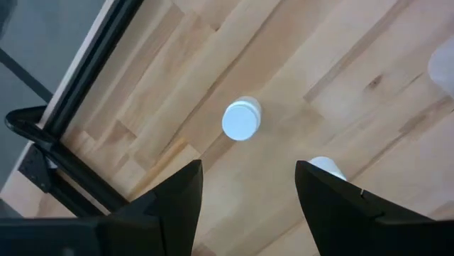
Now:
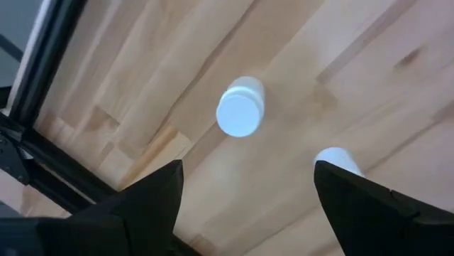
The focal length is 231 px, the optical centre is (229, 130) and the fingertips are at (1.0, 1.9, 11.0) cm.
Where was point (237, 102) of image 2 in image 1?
[240, 111]
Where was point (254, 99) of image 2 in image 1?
[253, 111]
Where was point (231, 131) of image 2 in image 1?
[235, 137]
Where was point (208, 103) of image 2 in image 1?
[213, 119]
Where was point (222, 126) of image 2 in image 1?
[227, 133]
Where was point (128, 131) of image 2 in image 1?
[143, 143]
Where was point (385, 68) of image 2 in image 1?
[357, 90]
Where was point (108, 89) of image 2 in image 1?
[129, 107]
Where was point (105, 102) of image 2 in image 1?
[126, 117]
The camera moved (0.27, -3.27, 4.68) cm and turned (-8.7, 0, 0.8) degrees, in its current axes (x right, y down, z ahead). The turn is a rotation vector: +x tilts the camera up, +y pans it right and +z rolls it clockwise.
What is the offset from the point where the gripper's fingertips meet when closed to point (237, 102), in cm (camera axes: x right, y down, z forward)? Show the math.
Match in image 1: (240, 111)
Lens distortion: small
Corrected for the turn = (240, 111) rotated by (8.7, 0, -0.8) degrees = (240, 75)
Parallax in y = 75 - 102 = -27 px
Pixels from centre = 75 - 130 = -55 px
Depth = (focal length · move down - pixels from centre · move ahead) / parallax = (231 · (-3.27) - (-55) · 4.68) / (-27) = (-755.37 - (-257.4)) / (-27) = -497.97 / (-27) = 18.4 cm
Right of the camera = (x - centre x) · depth / focal length = (237 - 229) · 18.4 / 231 = 0.6 cm
Down from the camera = (y - centre y) · depth / focal length = (102 - 130) · 18.4 / 231 = -2.2 cm
From the fingertips = (right, down, depth) - fingertips = (0.6, -2.2, 18.4) - (1.0, 1.9, 11.0) = (-0.4, -4.1, 7.4) cm
Would the fingertips close on that exact spot? no
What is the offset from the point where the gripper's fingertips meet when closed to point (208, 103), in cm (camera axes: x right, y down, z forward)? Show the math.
Match in image 1: (213, 119)
Lens distortion: small
Corrected for the turn = (213, 119) rotated by (8.7, 0, -0.8) degrees = (212, 84)
Parallax in y = 84 - 103 = -19 px
Pixels from centre = 84 - 130 = -46 px
Depth = (focal length · move down - pixels from centre · move ahead) / parallax = (231 · (-3.27) - (-46) · 4.68) / (-19) = (-755.37 - (-215.28)) / (-19) = -540.09 / (-19) = 28.4 cm
Right of the camera = (x - centre x) · depth / focal length = (208 - 229) · 28.4 / 231 = -2.6 cm
Down from the camera = (y - centre y) · depth / focal length = (103 - 130) · 28.4 / 231 = -3.3 cm
From the fingertips = (right, down, depth) - fingertips = (-2.6, -3.3, 28.4) - (1.0, 1.9, 11.0) = (-3.6, -5.2, 17.4) cm
Would the fingertips close on that exact spot? no
